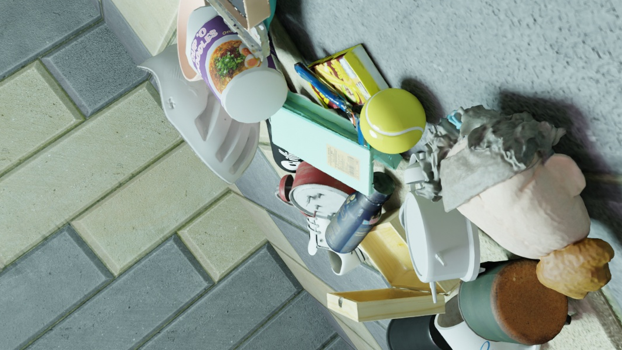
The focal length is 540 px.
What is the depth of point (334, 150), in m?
0.649
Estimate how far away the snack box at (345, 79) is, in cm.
63.1
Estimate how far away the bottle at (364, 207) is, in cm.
78.2
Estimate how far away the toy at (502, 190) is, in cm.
42.2
